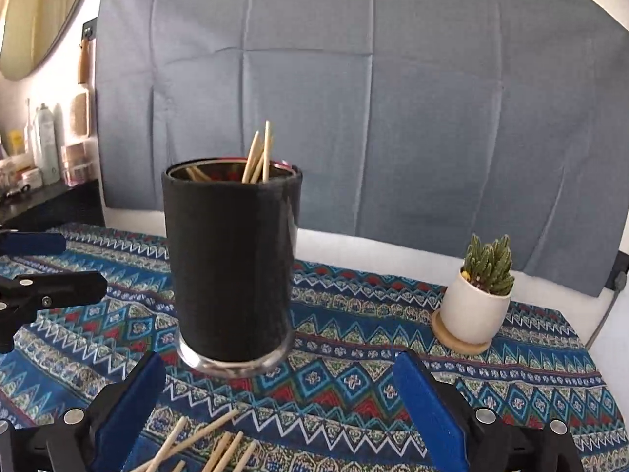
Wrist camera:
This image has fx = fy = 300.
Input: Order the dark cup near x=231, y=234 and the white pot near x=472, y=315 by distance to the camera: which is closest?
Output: the dark cup
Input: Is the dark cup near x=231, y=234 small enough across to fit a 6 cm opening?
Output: no
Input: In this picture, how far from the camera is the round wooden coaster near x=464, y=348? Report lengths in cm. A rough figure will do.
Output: ~27 cm
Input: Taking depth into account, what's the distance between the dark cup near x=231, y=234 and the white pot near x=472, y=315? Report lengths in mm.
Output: ~250 mm
